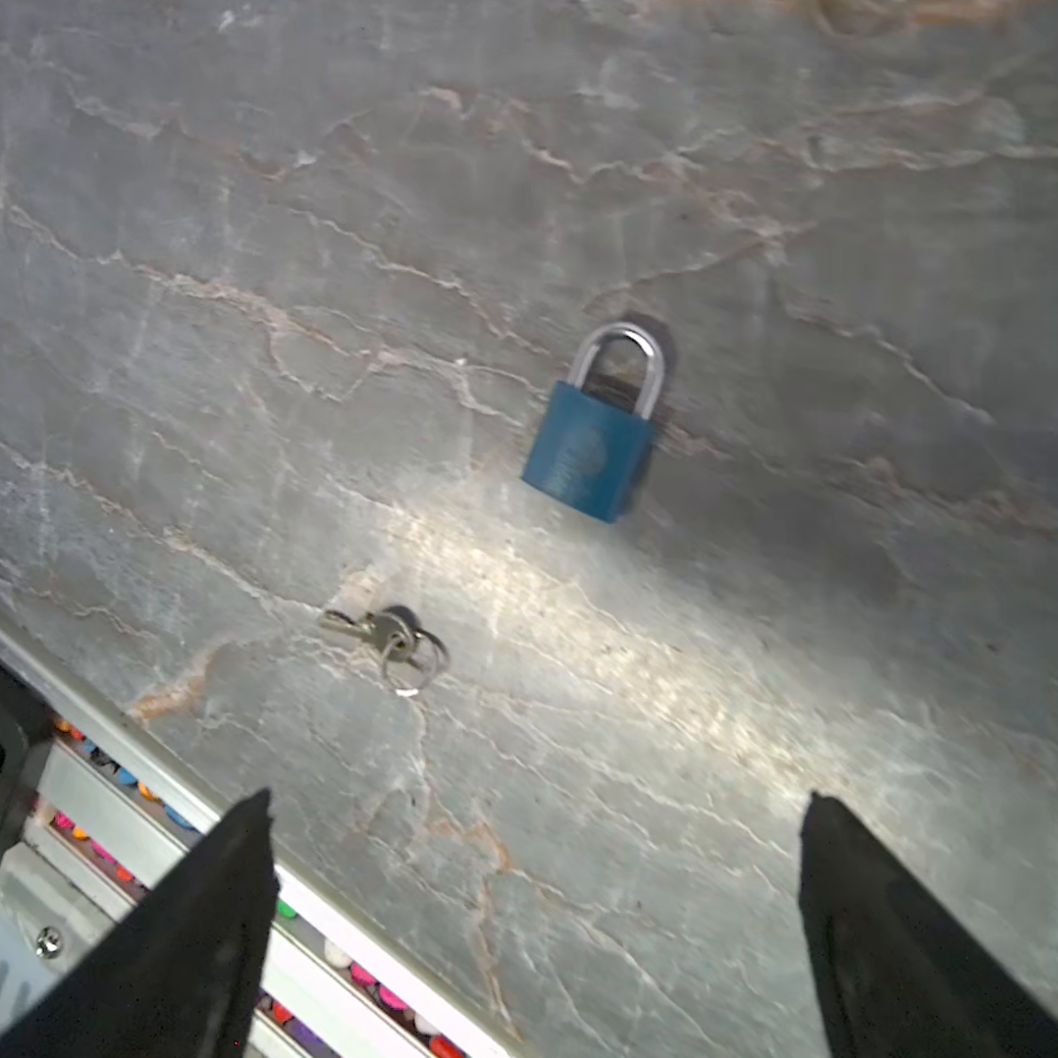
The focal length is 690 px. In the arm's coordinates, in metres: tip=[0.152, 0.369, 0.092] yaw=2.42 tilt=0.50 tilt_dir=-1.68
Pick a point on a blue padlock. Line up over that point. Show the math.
Blue padlock: pixel (589, 448)
Where the gripper would land: (625, 638)
Error right in the picture ≈ -0.006 m
Error up in the picture ≈ 0.045 m
Picture right, in the arm's axes = (cos(yaw), sin(yaw)) = (cos(2.42), sin(2.42)) = (-0.751, 0.661)
Picture up, in the arm's axes = (-sin(yaw), cos(yaw)) = (-0.661, -0.751)
Move = error right × picture right + error up × picture up = -0.006 × (-0.751, 0.661) + 0.045 × (-0.661, -0.751) = (-0.025, -0.038) m
New position = tip + move = (0.152, 0.369) + (-0.025, -0.038) = (0.127, 0.331) m
Distance to move = √((-0.025)² + (-0.038)²) = 0.045 m
Already lined up (within 0.02 m)? 0.045 ≥ 0.02, so no
